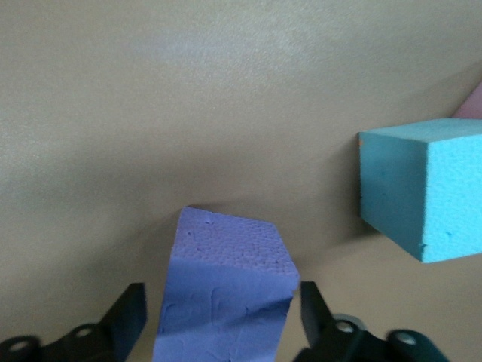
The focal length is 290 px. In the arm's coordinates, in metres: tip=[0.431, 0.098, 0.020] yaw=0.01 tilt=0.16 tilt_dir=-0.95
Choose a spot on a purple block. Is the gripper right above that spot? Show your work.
Purple block: pixel (233, 277)
Spot straight below the gripper: (223, 288)
Offset right in the image ~ 0.004 m
Offset up in the image ~ 0.025 m
Image right, in the arm's axes = (cos(yaw), sin(yaw)) = (cos(0.01), sin(0.01)) = (1.000, 0.010)
Image up, in the arm's axes = (-sin(yaw), cos(yaw)) = (-0.010, 1.000)
Move = offset right * image right + offset up * image up = 0.004 * (1.000, 0.010) + 0.025 * (-0.010, 1.000) = (0.004, 0.025) m
Goal = tip + move = (0.431, 0.098) + (0.004, 0.025) = (0.435, 0.123) m
Distance to move = sqrt(0.004**2 + 0.025**2) = 0.025 m
Lined up (within 0.02 m)? 0.025 >= 0.02, so no
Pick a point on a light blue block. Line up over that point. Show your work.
Light blue block: pixel (420, 169)
Spot straight below the gripper: (223, 288)
Offset right in the image ~ 0.092 m
Offset up in the image ~ 0.069 m
Image right, in the arm's axes = (cos(yaw), sin(yaw)) = (cos(0.01), sin(0.01)) = (1.000, 0.010)
Image up, in the arm's axes = (-sin(yaw), cos(yaw)) = (-0.010, 1.000)
Move = offset right * image right + offset up * image up = 0.092 * (1.000, 0.010) + 0.069 * (-0.010, 1.000) = (0.091, 0.070) m
Goal = tip + move = (0.431, 0.098) + (0.091, 0.070) = (0.522, 0.168) m
Distance to move = sqrt(0.091**2 + 0.070**2) = 0.115 m
Lined up before moving (within 0.02 m)? 0.115 >= 0.02, so no
